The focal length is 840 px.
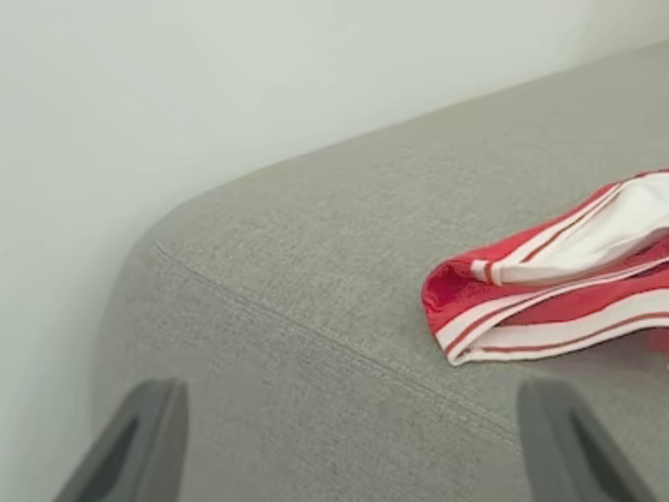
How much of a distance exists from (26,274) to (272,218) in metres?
0.176

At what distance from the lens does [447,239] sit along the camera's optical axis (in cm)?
49.2

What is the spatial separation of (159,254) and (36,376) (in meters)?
0.161

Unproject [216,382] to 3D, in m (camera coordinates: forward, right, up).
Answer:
(0.478, -0.067, -0.076)

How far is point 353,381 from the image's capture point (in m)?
0.430

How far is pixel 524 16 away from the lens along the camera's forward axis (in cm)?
94.1

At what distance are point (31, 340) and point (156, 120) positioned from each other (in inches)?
6.97

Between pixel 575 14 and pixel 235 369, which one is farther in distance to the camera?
pixel 575 14

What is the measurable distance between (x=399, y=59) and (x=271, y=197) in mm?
296

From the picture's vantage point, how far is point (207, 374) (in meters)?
0.482

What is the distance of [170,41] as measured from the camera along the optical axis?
1.901 feet

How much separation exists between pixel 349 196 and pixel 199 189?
0.161 metres

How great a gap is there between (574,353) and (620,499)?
338 mm

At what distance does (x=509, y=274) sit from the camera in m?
0.415

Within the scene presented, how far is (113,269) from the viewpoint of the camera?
62.3 centimetres

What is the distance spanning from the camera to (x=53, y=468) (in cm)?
65.8

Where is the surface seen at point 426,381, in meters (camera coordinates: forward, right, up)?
(0.412, 0.046, -0.065)

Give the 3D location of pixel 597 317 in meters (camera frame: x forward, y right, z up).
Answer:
(0.391, 0.125, -0.032)

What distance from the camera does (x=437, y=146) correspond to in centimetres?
62.4
